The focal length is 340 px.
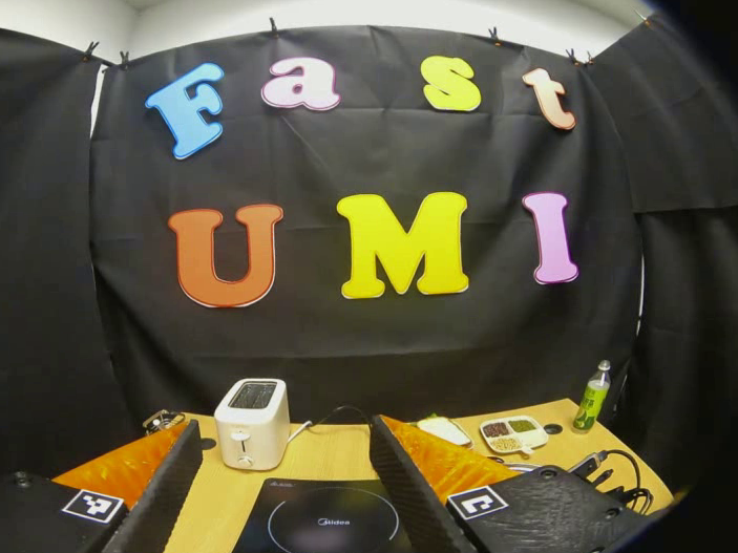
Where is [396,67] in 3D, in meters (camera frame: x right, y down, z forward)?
(0.133, -0.753, 0.886)

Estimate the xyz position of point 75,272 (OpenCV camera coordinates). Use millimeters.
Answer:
(-756, -15, 627)

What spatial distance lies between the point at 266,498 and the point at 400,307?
60.6cm

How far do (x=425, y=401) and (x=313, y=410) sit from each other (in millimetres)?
312

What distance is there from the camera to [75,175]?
2.028 ft

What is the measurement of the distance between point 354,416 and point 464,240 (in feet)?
2.018

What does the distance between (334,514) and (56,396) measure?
74.7 centimetres

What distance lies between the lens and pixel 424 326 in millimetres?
877

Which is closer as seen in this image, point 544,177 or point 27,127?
point 27,127

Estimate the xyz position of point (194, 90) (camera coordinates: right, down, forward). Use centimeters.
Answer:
(-50.9, -68.4, 80.4)

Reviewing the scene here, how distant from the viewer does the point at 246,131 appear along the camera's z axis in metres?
0.829

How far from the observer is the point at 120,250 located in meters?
0.746

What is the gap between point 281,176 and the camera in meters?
0.846

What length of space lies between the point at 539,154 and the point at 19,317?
1.544 m

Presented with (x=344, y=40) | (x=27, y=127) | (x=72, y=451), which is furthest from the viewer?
(x=344, y=40)

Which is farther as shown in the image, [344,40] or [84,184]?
[344,40]

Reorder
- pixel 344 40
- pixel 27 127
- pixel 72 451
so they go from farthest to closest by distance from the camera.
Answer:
pixel 344 40 → pixel 72 451 → pixel 27 127

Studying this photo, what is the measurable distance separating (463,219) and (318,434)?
73.0 cm

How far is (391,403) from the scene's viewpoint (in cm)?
86.3

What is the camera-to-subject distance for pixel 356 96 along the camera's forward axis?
0.873 metres

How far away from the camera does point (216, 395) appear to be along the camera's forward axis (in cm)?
80.4

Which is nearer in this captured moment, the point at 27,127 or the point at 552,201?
the point at 27,127

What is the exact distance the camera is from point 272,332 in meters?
0.828
